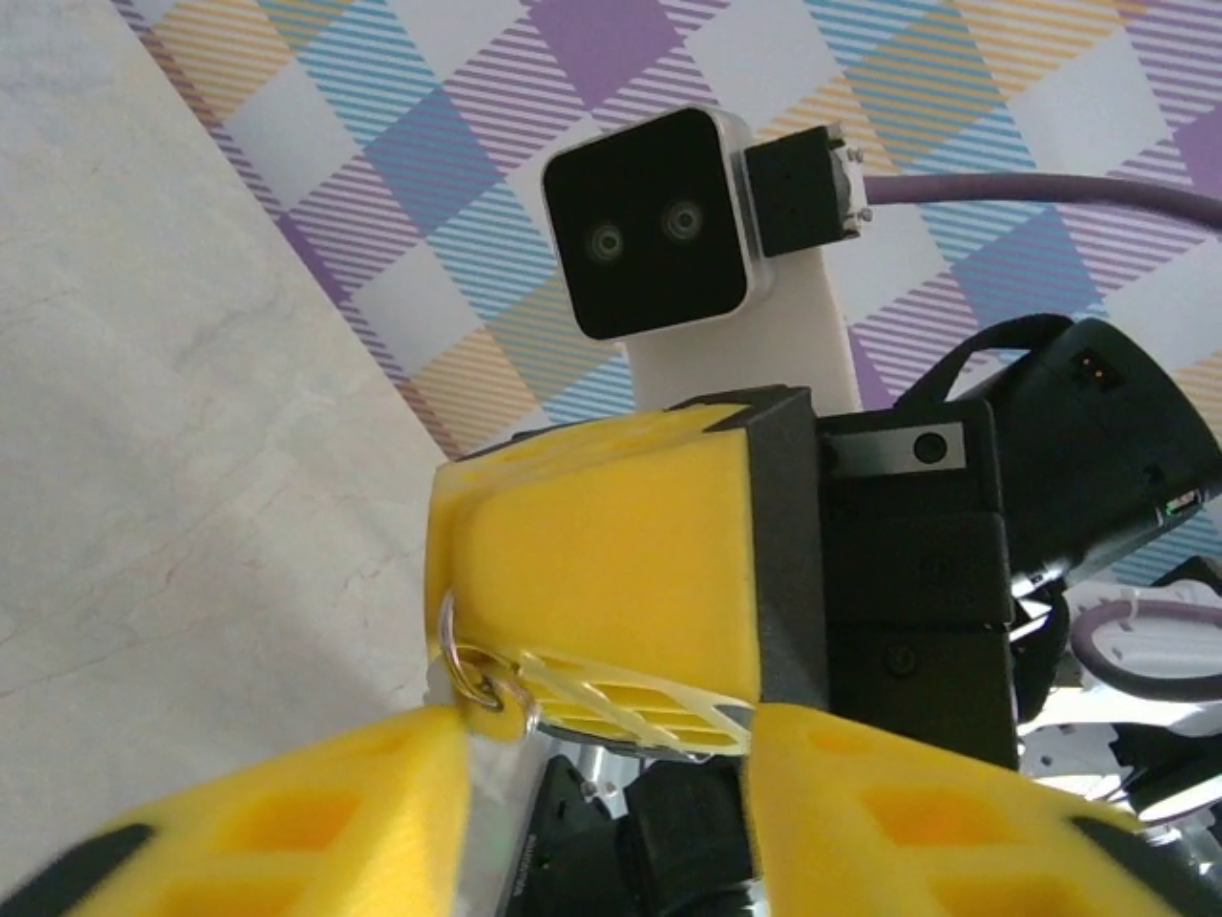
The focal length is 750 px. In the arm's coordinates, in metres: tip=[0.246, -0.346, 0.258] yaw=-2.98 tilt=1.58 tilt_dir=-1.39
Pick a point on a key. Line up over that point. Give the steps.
Key: at (482, 673)
Going straight down, the gripper lands at: (606, 744)
Gap right in the picture ≈ -0.020 m
Gap up in the picture ≈ -0.003 m
Picture right, in the arm's axes = (cos(yaw), sin(yaw)) = (cos(-2.98), sin(-2.98)) = (-0.987, -0.161)
Picture up, in the arm's axes = (-sin(yaw), cos(yaw)) = (0.161, -0.987)
Move = gap right × picture right + gap up × picture up = -0.020 × (-0.987, -0.161) + (-0.003) × (0.161, -0.987) = (0.019, 0.006) m
New position = tip + move = (0.246, -0.346) + (0.019, 0.006) = (0.265, -0.340) m
Length of the move = √(0.019² + 0.006²) = 0.01992 m
Lined up before moving (within 0.02 m)? 0.01992 < 0.02, so yes
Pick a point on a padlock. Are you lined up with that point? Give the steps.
Padlock: at (596, 574)
Going straight down, the gripper lands at: (606, 744)
Gap right in the picture ≈ -0.021 m
Gap up in the picture ≈ 0.001 m
Picture right, in the arm's axes = (cos(yaw), sin(yaw)) = (cos(-2.98), sin(-2.98)) = (-0.987, -0.161)
Picture up, in the arm's axes = (-sin(yaw), cos(yaw)) = (0.161, -0.987)
Move = gap right × picture right + gap up × picture up = -0.021 × (-0.987, -0.161) + 0.001 × (0.161, -0.987) = (0.021, 0.002) m
New position = tip + move = (0.246, -0.346) + (0.021, 0.002) = (0.267, -0.344) m
Length of the move = √(0.021² + 0.002²) = 0.021 m
Lined up (within 0.02 m)? 0.021 ≥ 0.02, so no
